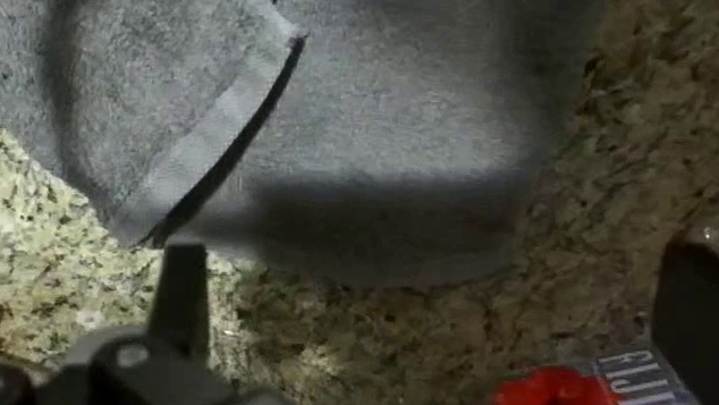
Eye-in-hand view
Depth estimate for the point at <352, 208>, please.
About 16.5 in.
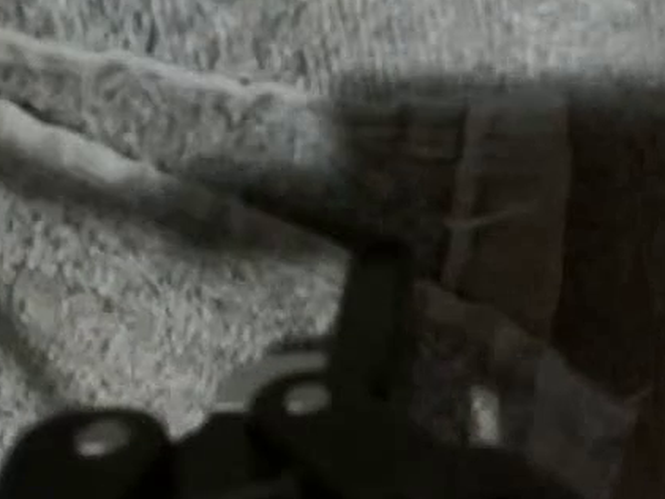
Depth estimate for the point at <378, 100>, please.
About 7.6 in.
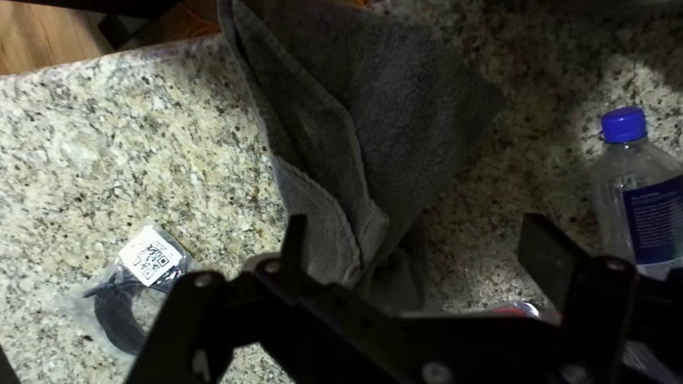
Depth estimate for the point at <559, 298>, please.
About 5.2 in.
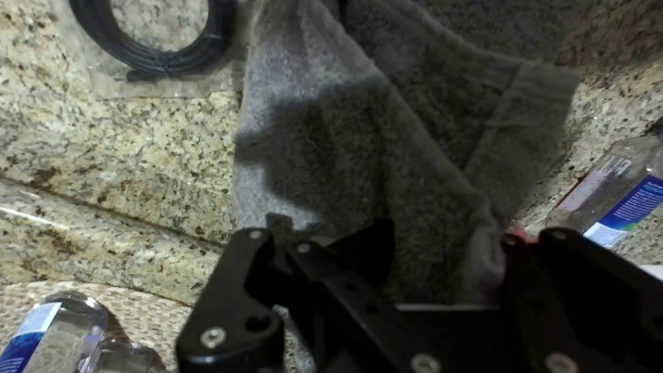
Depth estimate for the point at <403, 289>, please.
About 3.7 in.
